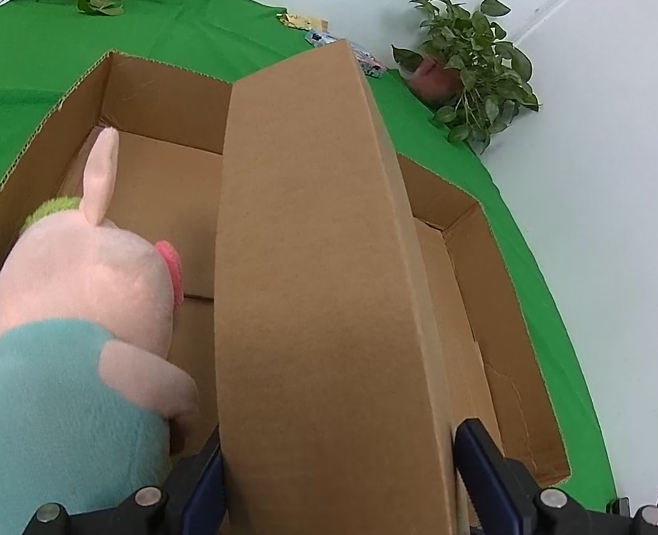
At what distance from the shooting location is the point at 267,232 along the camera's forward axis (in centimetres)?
12.4

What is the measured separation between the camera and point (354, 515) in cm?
8.2

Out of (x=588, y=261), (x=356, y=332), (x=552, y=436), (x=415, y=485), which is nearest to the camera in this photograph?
(x=415, y=485)

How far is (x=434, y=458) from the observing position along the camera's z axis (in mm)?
82

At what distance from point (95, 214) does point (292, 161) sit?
98 millimetres

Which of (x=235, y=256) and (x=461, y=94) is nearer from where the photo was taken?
(x=235, y=256)

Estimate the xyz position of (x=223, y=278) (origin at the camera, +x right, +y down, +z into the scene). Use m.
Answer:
(-0.036, 0.003, 0.124)

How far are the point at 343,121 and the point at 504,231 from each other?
0.687m

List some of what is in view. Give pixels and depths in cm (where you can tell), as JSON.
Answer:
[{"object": "flat closed brown cardboard box", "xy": [322, 327], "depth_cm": 10.5}, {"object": "teal shirt", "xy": [75, 340]}, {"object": "large open carton", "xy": [15, 195]}]

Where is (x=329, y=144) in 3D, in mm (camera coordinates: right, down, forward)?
(0, -45, 131)

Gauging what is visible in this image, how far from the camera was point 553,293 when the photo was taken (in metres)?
0.672

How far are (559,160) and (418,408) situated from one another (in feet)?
2.826

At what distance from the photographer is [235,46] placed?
1.854 ft

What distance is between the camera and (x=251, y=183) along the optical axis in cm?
13.6

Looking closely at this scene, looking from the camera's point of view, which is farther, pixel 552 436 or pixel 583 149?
pixel 583 149

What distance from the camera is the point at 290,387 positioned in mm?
102

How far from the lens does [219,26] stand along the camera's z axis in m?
0.592
